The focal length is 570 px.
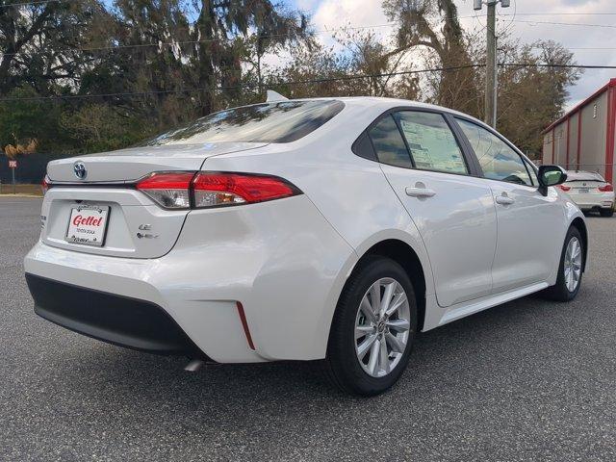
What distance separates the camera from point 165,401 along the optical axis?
3.04 meters

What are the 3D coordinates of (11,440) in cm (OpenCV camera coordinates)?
(-136, 96, 262)

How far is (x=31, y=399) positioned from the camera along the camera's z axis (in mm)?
3066

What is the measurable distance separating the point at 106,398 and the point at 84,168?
1232 mm

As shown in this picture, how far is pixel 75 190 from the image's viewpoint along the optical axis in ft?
9.73

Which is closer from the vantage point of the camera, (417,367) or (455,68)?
(417,367)

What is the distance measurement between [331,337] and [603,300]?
11.6 feet

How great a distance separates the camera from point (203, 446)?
2572mm

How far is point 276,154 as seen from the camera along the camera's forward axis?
2727 mm

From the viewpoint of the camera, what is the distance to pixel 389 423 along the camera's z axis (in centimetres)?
278

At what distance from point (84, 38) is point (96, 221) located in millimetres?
33850

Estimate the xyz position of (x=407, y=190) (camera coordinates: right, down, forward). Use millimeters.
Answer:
(564, -231, 3238)

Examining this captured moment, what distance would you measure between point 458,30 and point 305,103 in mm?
27959

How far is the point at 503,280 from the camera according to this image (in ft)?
13.4

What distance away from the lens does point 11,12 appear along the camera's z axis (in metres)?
35.1

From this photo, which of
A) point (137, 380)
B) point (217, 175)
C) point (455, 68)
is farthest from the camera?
point (455, 68)

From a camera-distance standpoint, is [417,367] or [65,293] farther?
[417,367]

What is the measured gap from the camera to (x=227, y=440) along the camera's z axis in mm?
2627

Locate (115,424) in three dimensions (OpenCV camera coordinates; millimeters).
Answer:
(-936, 941, 2775)

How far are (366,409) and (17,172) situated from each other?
133 ft

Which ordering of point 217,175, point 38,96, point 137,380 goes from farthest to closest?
point 38,96
point 137,380
point 217,175

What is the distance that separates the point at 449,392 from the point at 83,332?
1.96 m

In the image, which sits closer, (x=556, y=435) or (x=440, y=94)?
(x=556, y=435)
